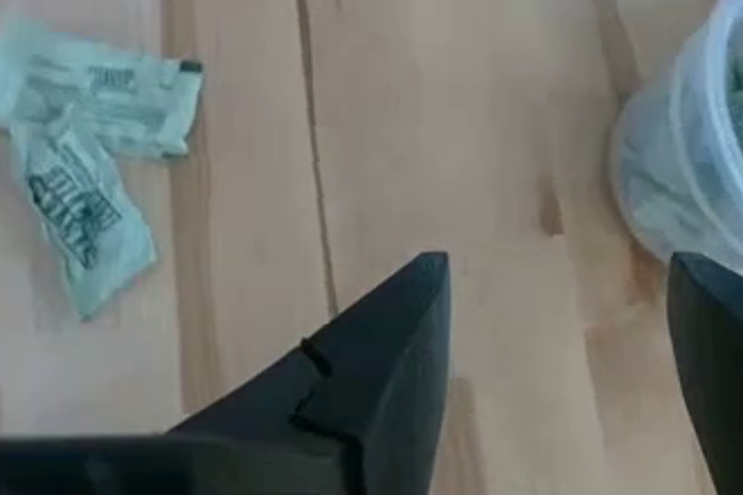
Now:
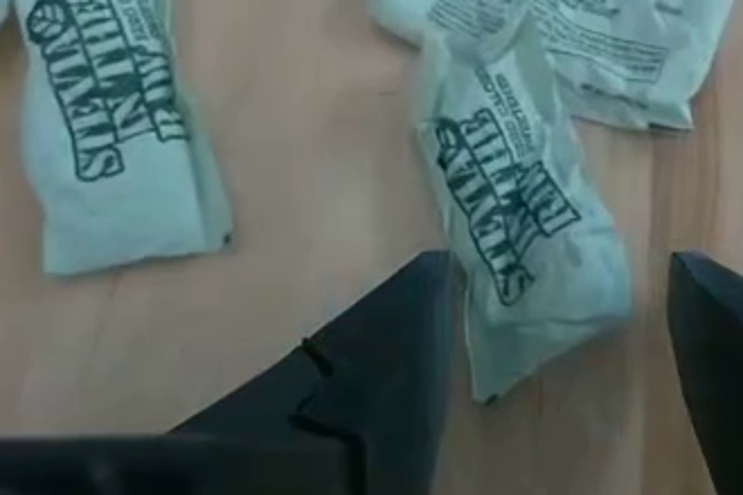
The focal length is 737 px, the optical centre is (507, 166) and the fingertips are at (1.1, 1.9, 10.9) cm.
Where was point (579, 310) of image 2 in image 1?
[126, 264]
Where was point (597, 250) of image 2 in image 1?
[133, 231]
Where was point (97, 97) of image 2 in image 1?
out of view
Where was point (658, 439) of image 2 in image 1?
[183, 317]
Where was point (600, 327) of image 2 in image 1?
[140, 269]
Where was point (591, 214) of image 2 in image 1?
[128, 213]
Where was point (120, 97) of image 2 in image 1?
out of view
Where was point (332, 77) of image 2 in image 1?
out of view
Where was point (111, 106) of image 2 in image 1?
out of view
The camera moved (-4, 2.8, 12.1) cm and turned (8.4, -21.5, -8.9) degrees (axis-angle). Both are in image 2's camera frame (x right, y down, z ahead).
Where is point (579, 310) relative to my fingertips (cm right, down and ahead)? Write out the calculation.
Match in image 1: (126, 264)
Lens distortion: small
With the camera's turn undone = (126, 264) rotated by (-8.4, 21.5, 8.9) degrees = (409, 325)
Disparity in x = 409 - 579 = -170 px
Pixels from centre = 409 - 507 = -98 px
Depth = (focal length · move right - pixels from centre · move ahead) / disparity = (737 · (-4) - (-98) · 12.1) / (-170) = (-2948 - (-1185.8)) / (-170) = -1762.2 / (-170) = 10.4 cm
Right of the camera = (x - centre x) · depth / focal length = (579 - 507) · 10.4 / 737 = 1.0 cm
Down from the camera = (y - centre y) · depth / focal length = (310 - 166) · 10.4 / 737 = 2.0 cm
Offset = (right, down, depth) - fingertips = (1.0, 2.0, 10.4) - (1.1, 1.9, 10.9) = (-0.1, 0.1, -0.5) cm
Is that point where the fingertips would close? yes
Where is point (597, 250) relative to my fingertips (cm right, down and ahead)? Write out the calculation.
Match in image 1: (133, 231)
Lens distortion: small
With the camera's turn undone = (133, 231) rotated by (-8.4, 21.5, 8.9) degrees = (420, 296)
Disparity in x = 420 - 597 = -177 px
Pixels from centre = 420 - 507 = -87 px
Depth = (focal length · move right - pixels from centre · move ahead) / disparity = (737 · (-4) - (-87) · 12.1) / (-177) = (-2948 - (-1052.7)) / (-177) = -1895.3 / (-177) = 10.7 cm
Right of the camera = (x - centre x) · depth / focal length = (597 - 507) · 10.7 / 737 = 1.3 cm
Down from the camera = (y - centre y) · depth / focal length = (250 - 166) · 10.7 / 737 = 1.2 cm
Offset = (right, down, depth) - fingertips = (1.3, 1.2, 10.7) - (1.1, 1.9, 10.9) = (0.2, -0.7, -0.2) cm
Is that point where the fingertips would close? yes
